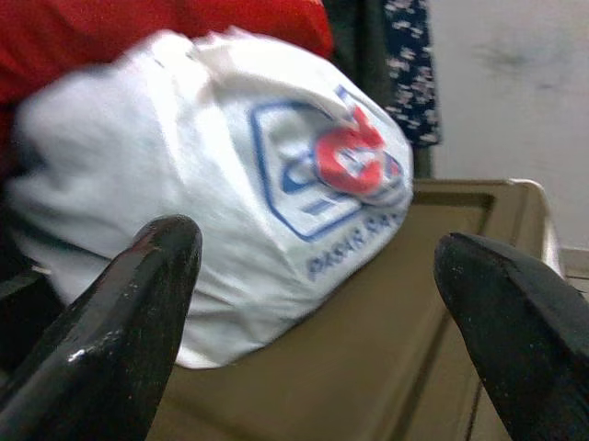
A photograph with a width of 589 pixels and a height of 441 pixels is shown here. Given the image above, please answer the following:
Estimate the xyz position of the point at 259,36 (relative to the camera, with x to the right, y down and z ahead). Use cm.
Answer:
(-3.5, -17.7, 35.5)

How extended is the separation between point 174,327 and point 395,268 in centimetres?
23.7

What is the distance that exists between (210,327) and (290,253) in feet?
0.219

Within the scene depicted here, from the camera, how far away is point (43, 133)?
239 mm

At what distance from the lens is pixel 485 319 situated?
7.8 cm

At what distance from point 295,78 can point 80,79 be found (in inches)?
5.54

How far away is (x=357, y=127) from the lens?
0.896ft

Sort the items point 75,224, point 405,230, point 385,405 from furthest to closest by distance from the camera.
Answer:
point 405,230 → point 75,224 → point 385,405

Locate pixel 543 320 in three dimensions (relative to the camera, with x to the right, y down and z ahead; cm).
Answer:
(4.0, 1.6, 6.1)

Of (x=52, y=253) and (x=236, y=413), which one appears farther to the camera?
(x=52, y=253)

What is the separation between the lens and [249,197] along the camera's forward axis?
218 mm

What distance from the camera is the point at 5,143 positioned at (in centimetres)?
26.4

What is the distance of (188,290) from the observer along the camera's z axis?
0.093 m

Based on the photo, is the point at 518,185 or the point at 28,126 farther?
the point at 518,185

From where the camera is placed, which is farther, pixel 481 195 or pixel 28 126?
pixel 481 195

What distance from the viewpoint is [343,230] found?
272 millimetres

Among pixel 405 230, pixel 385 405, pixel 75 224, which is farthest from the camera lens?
pixel 405 230

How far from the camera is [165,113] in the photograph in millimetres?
217

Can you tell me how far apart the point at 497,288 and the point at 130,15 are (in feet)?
0.986

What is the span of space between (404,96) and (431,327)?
97.6 cm

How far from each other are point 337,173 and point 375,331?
0.358 ft

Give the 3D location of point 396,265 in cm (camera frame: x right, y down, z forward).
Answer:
(7.9, 3.7, 29.9)

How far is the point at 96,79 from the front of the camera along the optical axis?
0.779 ft
